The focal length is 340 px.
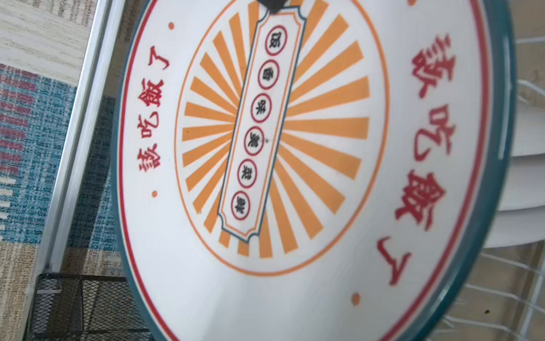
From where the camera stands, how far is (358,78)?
0.119 metres

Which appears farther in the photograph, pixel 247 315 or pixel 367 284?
pixel 247 315

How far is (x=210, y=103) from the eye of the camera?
17.4 centimetres

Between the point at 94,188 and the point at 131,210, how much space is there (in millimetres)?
358

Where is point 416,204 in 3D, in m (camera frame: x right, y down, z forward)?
(0.040, 0.009, 0.094)

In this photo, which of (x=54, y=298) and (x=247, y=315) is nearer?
(x=247, y=315)

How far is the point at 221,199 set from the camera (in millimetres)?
162

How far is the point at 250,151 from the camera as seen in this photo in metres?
0.153

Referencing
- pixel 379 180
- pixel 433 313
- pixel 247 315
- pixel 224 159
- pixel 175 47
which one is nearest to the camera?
pixel 433 313

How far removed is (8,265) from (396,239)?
555mm

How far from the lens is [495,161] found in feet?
0.248

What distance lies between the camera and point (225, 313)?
0.145 metres

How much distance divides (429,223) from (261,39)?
10.2 centimetres

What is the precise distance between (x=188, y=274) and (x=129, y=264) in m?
0.039

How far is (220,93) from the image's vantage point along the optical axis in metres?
0.169

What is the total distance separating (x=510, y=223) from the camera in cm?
20.5

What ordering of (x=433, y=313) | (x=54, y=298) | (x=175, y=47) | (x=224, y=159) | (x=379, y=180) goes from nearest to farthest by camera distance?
(x=433, y=313) < (x=379, y=180) < (x=224, y=159) < (x=175, y=47) < (x=54, y=298)

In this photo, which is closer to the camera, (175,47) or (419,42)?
(419,42)

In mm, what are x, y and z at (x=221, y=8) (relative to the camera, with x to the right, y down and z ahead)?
(-26, -75, 169)

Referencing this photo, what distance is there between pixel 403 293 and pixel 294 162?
0.203 ft

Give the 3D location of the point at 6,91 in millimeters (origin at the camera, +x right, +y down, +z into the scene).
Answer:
(-338, -93, 428)

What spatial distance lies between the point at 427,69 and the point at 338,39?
40 millimetres

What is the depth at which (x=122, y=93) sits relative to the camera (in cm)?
20.2
